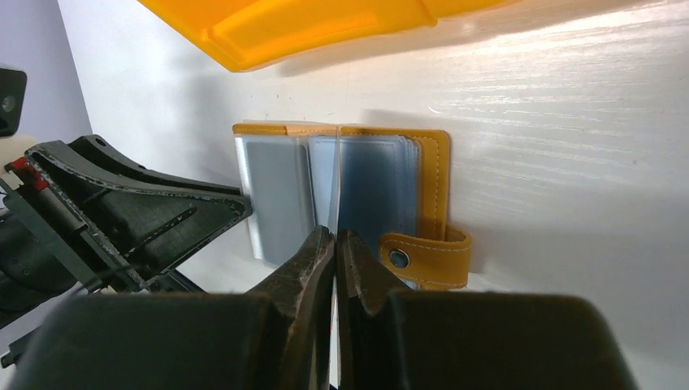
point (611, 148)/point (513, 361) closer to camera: point (513, 361)
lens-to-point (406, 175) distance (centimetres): 15.5
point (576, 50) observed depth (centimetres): 11.1
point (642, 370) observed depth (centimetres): 12.2
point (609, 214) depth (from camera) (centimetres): 11.6
